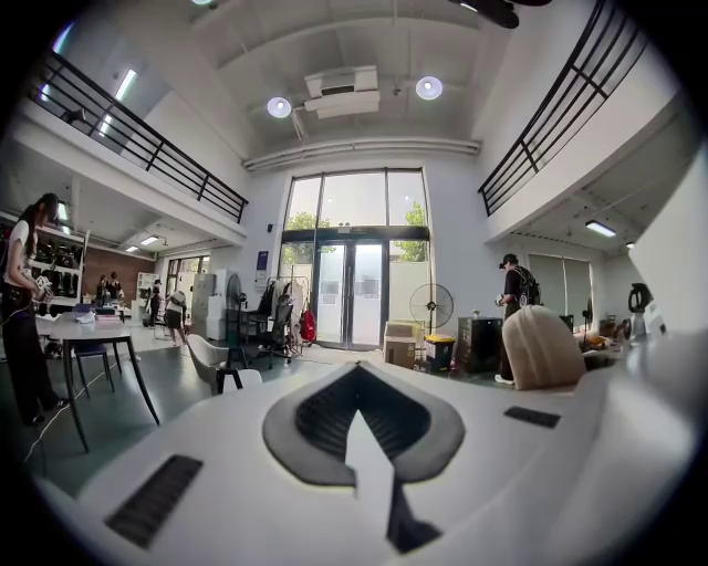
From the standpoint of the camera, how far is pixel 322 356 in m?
2.87

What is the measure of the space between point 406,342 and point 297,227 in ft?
11.28

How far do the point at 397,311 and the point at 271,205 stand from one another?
382.9 cm

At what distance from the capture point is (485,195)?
111.42 inches

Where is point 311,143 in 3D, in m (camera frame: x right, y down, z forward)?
(-1.094, -3.504, 3.380)

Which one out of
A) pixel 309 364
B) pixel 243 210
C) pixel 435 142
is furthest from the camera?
pixel 243 210

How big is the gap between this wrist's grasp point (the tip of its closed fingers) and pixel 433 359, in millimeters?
2681

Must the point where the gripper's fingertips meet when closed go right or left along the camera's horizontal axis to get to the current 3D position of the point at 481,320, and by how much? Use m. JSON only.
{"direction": "right", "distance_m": 1.862}

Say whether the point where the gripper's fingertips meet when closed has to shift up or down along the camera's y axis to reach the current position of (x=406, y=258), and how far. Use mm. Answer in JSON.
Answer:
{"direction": "up", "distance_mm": 577}

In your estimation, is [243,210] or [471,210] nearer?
[471,210]

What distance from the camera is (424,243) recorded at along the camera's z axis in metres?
3.41

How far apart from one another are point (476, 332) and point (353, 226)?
308.7cm

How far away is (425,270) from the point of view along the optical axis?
3.34 m

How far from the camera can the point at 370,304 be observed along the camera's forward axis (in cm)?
343.6

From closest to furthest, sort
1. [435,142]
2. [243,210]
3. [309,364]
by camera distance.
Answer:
[309,364] → [435,142] → [243,210]

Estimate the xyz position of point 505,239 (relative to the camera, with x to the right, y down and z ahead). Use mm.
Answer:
(3181, -925, 2778)

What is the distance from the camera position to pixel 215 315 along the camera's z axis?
2981 millimetres

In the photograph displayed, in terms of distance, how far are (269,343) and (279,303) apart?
0.69 metres

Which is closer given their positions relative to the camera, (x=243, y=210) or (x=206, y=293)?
(x=206, y=293)

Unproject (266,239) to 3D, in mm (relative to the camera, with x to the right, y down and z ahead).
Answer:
(-2040, -997, 3490)

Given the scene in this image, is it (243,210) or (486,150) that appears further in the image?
(243,210)

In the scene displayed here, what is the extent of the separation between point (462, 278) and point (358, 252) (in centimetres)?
218.6

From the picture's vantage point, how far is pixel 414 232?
133.26 inches

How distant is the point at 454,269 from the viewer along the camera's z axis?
293.0 cm

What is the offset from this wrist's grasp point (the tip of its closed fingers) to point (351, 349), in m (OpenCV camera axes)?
(-0.090, 1.358, 3.237)

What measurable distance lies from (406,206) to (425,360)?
3.20 metres

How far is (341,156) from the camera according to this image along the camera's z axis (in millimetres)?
3539
